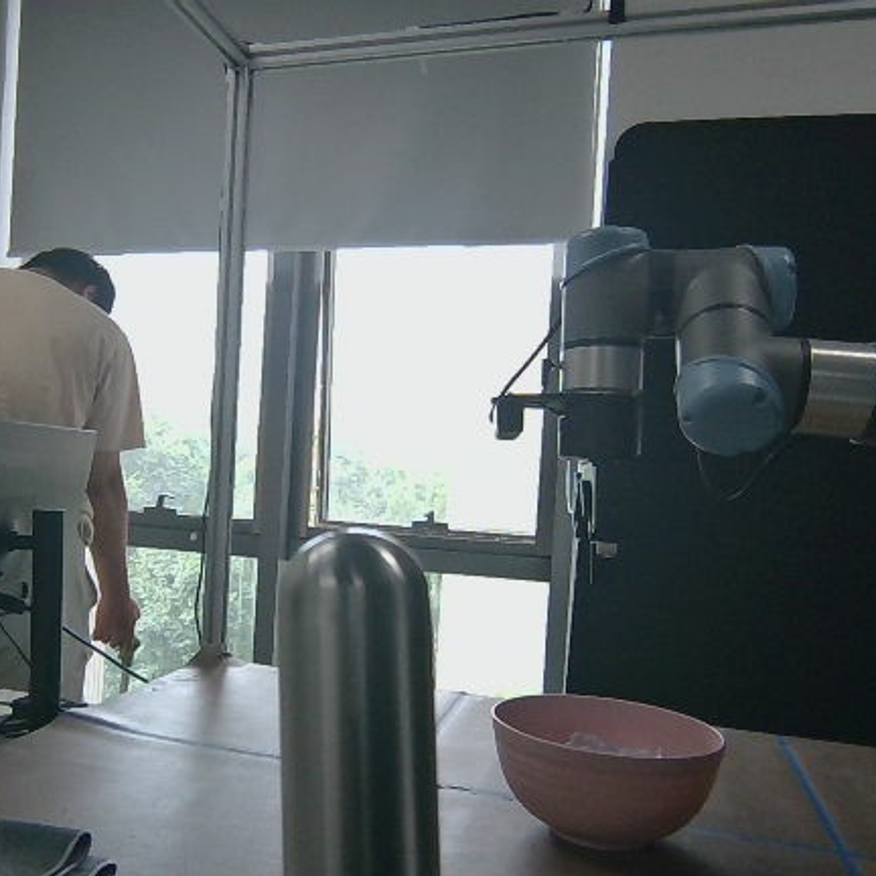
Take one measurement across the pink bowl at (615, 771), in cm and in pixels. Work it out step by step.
Real size ~ 16.7 cm
Edges: (499, 759), (710, 786)
Apparent size = sqrt((710 - 499)**2 + (786 - 759)**2) = 213 px
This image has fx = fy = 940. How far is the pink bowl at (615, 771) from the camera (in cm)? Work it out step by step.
Distance = focal length * real size / apparent size = 940 * 16.7 / 213 = 73.7 cm
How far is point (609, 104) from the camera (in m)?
2.26
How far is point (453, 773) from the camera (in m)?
0.98
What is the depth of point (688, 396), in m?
0.72
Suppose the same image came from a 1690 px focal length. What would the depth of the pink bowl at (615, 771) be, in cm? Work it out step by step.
Distance = focal length * real size / apparent size = 1690 * 16.7 / 213 = 132.5 cm
